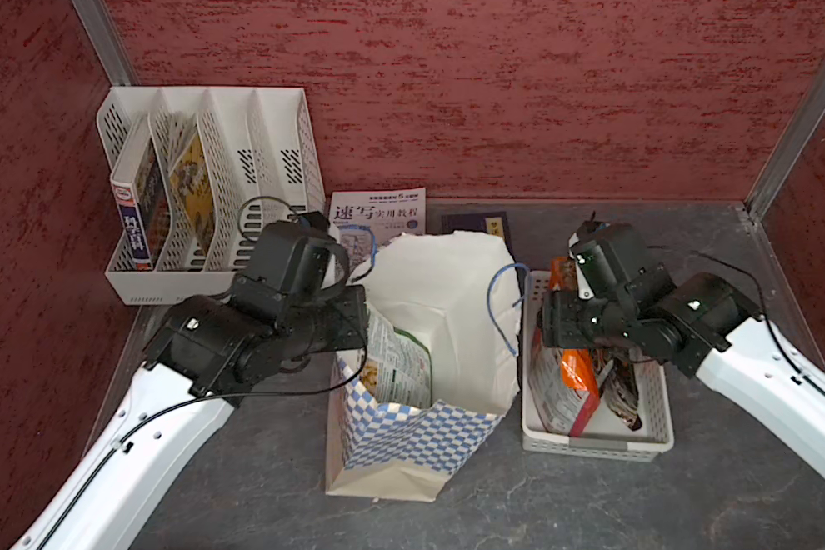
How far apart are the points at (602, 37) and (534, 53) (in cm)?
11.1
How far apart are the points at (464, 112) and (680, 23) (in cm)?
38.3
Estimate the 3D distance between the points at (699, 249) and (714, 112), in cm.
25.8
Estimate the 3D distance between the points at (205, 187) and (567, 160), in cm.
68.0
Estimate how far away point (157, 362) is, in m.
0.449
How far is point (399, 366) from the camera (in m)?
0.894
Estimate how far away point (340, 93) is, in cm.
107.2
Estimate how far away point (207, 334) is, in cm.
45.2
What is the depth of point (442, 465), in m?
0.768
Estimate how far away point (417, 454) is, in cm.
76.1
